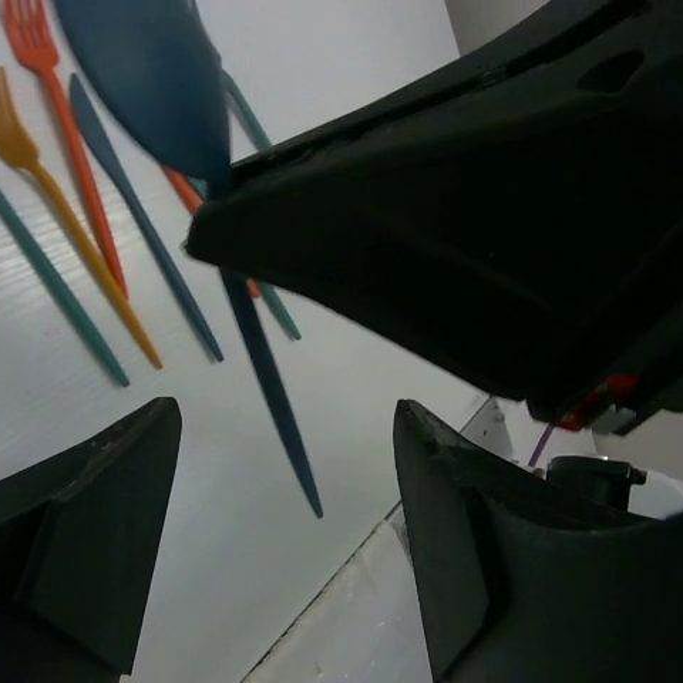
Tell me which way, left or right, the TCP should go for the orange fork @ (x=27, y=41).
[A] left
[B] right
A

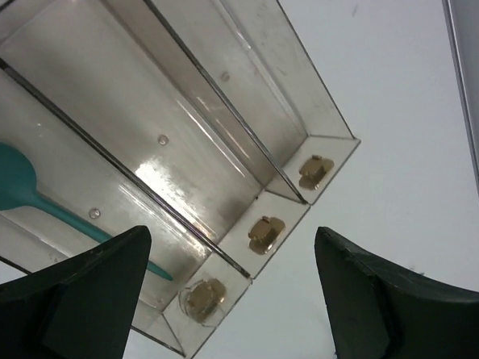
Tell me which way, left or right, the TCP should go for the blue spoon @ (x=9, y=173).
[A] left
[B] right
A

